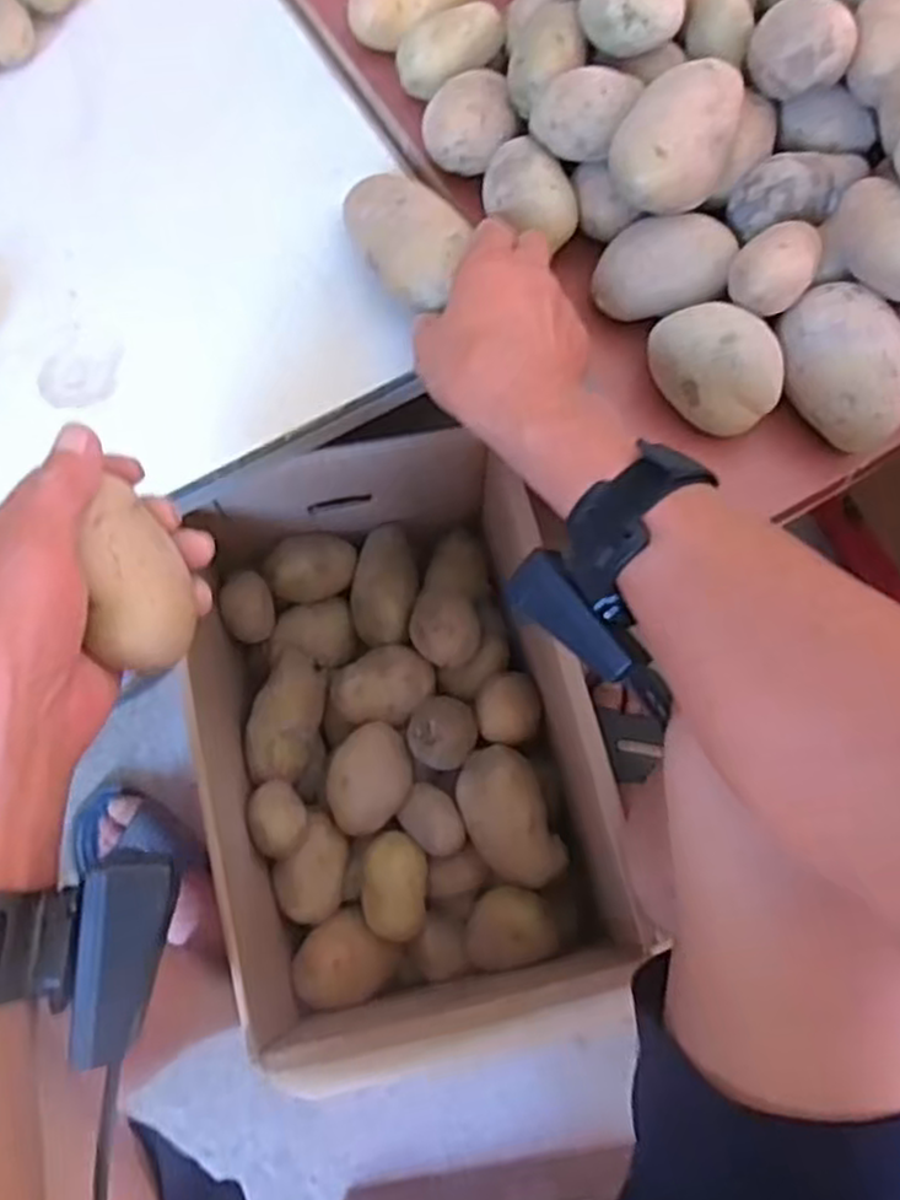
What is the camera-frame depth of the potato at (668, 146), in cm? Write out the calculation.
Opposite edges: (682, 63), (681, 214)
True size parallel to the image plane: about 8.4 cm
Size in the image = sqrt((682 - 681)^2 + (214 - 63)^2) = 151 px
Focal length: about 890 px
Distance = focal length * true size / size in the image = 890 * 8.4 / 151 = 49.5 cm
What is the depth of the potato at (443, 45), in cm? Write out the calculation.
Opposite edges: (399, 78), (503, 18)
True size parallel to the image plane: about 7.6 cm
Size in the image = sqrt((503 - 399)^2 + (78 - 18)^2) = 120 px
Distance = focal length * true size / size in the image = 890 * 7.6 / 120 = 56.4 cm
